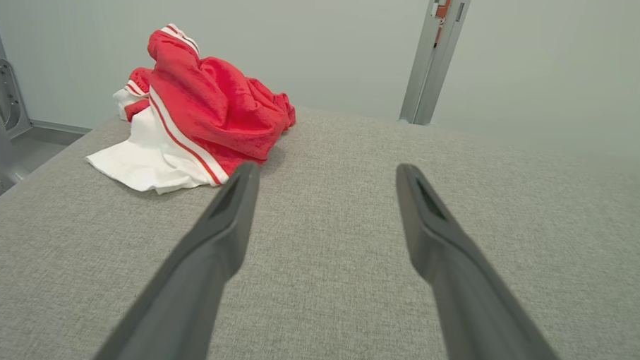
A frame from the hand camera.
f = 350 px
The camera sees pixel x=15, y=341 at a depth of 18.6 cm.
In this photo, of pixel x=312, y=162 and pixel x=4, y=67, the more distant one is pixel x=4, y=67.
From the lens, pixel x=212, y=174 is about 29.9 cm away.
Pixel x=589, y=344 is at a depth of 22.1 cm.
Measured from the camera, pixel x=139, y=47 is 75.4 cm away.
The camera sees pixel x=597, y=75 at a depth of 68.9 cm.
